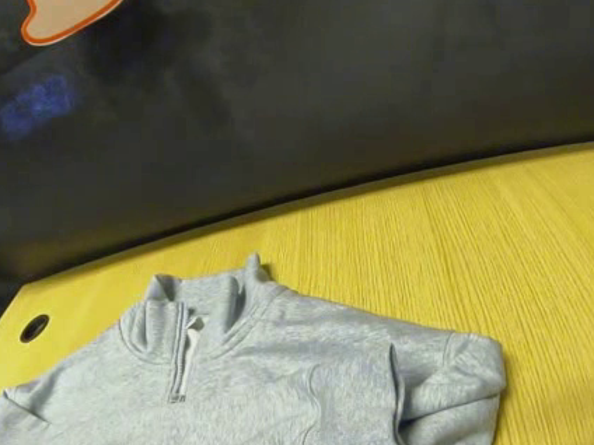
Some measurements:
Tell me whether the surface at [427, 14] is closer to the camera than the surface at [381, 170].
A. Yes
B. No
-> A
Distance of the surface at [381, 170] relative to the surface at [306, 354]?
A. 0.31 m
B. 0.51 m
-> A
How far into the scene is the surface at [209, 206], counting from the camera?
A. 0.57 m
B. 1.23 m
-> A
